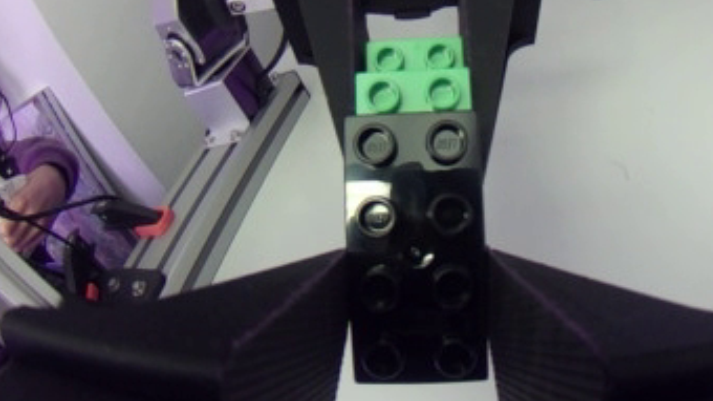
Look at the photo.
Q: camera distance: the surface at (363, 395) less than the long black block located at (416, 255)? Answer yes or no.
A: No
Q: What's the distance to the surface at (221, 257) from the camera position? (Unit: mm) Reply in plain English.
A: Estimated at 395 mm.
Q: How far from the camera would you say the surface at (690, 43) is? (Unit: mm) Reply in plain English.
A: Close to 313 mm.
Q: Give the 3D distance separating the surface at (78, 85) and the long black block located at (416, 255). (Unit: mm) Reply in plain English.
A: approx 1421 mm
Q: Which is the more distant of the surface at (665, 70) and the surface at (78, 85)? Reply in plain English.
A: That would be the surface at (78, 85).
Q: Tell me the distance between the camera and the surface at (267, 248). (Unit: mm) Reply in plain English.
A: Maybe 382 mm.
Q: depth of the surface at (458, 336)
(Unit: mm) Reply in plain English.
A: I'd say 104 mm.
